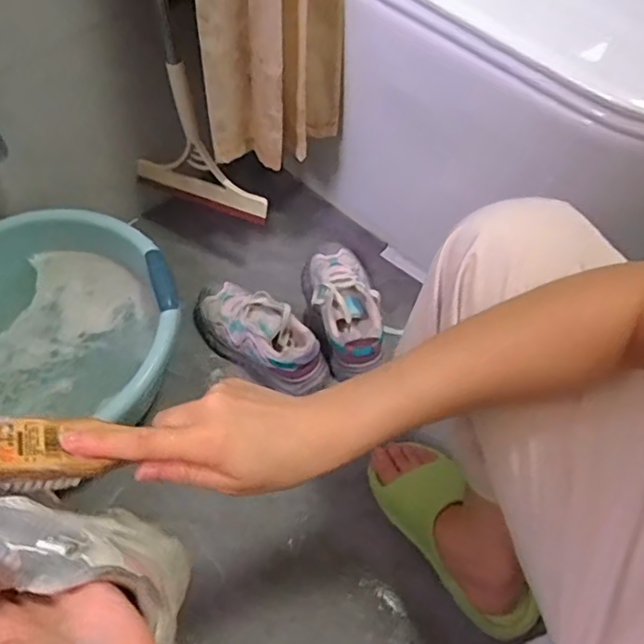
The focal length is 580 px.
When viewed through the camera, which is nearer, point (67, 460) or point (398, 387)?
point (67, 460)

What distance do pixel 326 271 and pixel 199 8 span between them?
0.39 meters

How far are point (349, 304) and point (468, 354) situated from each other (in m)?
0.48

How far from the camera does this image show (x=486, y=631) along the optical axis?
0.70 m

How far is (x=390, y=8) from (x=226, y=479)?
1.889 ft

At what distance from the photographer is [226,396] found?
36.8 cm

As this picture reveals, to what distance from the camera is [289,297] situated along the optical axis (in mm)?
955

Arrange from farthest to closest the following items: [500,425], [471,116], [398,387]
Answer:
1. [471,116]
2. [500,425]
3. [398,387]

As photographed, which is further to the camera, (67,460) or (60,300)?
(60,300)

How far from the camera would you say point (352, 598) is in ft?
2.38

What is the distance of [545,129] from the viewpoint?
0.66 m

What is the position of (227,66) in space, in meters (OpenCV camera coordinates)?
(-0.124, -0.319, 0.733)

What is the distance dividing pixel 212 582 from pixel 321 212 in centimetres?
60.4

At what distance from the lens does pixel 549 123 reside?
0.64 meters

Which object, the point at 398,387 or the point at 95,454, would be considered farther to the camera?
the point at 398,387

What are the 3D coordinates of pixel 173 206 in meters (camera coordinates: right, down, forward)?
(-0.271, -0.203, 1.020)

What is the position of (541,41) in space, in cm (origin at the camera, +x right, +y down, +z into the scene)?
(38.5, -50.4, 111.6)

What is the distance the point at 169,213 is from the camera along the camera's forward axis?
1.02 meters

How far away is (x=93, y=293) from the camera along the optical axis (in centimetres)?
81.3

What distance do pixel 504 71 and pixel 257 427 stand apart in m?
0.47

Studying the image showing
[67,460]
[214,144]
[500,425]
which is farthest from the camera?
[214,144]

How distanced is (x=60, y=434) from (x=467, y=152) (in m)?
0.62

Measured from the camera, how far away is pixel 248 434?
1.167ft
